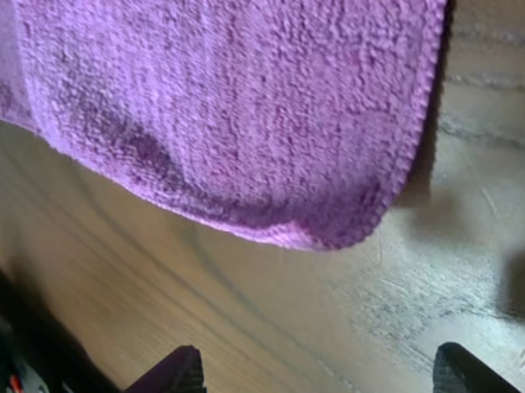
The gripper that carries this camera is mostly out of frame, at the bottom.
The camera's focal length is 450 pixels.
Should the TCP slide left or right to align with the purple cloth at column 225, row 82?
Left
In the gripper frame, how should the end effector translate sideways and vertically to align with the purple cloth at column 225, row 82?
Left 2.5 centimetres / up 5.2 centimetres
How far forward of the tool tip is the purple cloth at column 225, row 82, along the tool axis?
~6.1 centimetres
